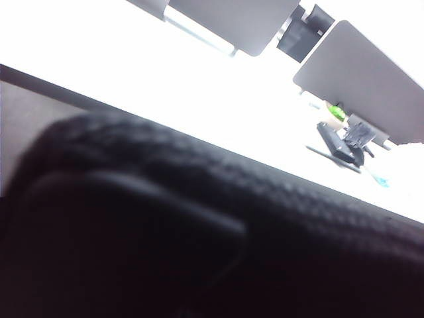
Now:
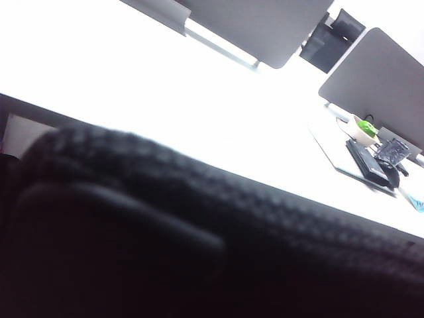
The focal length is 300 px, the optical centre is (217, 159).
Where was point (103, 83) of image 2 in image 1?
[91, 61]
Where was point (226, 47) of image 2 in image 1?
[206, 35]
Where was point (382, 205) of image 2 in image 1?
[348, 180]
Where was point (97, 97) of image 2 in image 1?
[87, 72]
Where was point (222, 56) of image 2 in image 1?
[202, 44]
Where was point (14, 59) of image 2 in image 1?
[10, 35]
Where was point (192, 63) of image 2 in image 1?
[173, 48]
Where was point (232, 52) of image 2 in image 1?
[211, 40]
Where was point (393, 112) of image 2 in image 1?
[361, 100]
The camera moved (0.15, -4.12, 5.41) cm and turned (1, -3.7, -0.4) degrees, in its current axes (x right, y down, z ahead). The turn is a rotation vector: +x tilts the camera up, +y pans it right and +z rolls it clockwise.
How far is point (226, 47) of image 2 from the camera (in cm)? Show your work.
In image 1: (206, 35)
Lens distortion: small
Corrected for the turn = (206, 35) rotated by (-1, 3.7, 0.4) degrees = (226, 41)
Disparity in y = 41 - 47 = -6 px, too small to triangulate
Estimated depth ~ 111.8 cm
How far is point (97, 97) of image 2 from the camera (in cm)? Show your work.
In image 1: (87, 72)
Lens distortion: small
Corrected for the turn = (87, 72) rotated by (-1, 3.7, 0.4) degrees = (111, 79)
Disparity in y = 79 - 97 = -18 px
Pixels from centre = 79 - 159 = -80 px
Depth = (focal length * move down - pixels from centre * move ahead) / disparity = (300 * (-4.12) - (-80) * 5.41) / (-18) = (-1236 - (-432.8)) / (-18) = -803.2 / (-18) = 44.6 cm
